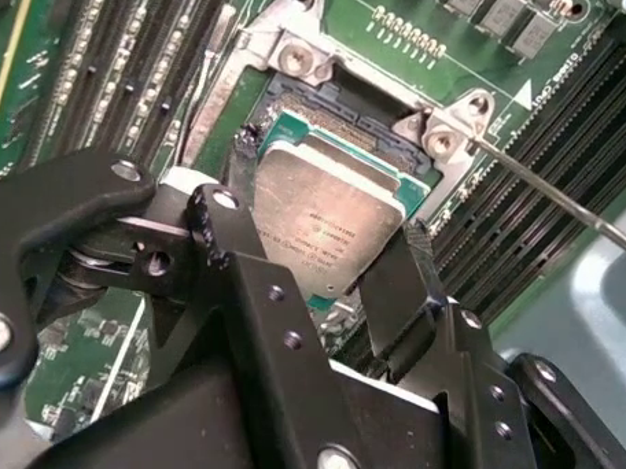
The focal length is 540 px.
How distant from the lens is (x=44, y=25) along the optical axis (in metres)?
0.114

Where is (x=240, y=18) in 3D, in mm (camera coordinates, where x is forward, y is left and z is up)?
(136, 18, 54)

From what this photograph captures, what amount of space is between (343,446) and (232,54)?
4.20 inches

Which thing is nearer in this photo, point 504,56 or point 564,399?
point 564,399

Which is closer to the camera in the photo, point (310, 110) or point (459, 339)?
point (459, 339)

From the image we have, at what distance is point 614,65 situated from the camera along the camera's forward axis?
14.7 centimetres

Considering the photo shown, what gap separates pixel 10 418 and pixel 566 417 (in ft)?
0.311

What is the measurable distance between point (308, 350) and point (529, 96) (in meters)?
0.110

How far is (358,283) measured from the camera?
0.159 meters

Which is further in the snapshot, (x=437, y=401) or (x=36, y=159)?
(x=36, y=159)

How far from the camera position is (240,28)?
0.450 ft

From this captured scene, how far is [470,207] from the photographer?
0.552 feet

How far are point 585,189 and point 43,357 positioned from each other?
193 millimetres

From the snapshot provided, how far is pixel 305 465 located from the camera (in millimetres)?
60

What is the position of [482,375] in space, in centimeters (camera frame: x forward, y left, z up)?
(9.9, -3.0, -2.5)

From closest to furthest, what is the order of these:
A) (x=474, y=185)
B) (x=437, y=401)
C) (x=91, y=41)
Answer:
(x=437, y=401) → (x=91, y=41) → (x=474, y=185)

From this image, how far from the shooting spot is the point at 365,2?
137mm

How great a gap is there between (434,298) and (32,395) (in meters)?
0.164

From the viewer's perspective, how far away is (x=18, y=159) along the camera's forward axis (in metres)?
0.146

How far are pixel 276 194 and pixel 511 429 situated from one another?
8.0 cm

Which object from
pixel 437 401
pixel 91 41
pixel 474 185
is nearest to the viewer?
pixel 437 401

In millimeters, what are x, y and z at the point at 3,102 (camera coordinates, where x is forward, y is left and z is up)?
(113, 67, 29)

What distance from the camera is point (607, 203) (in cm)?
17.2
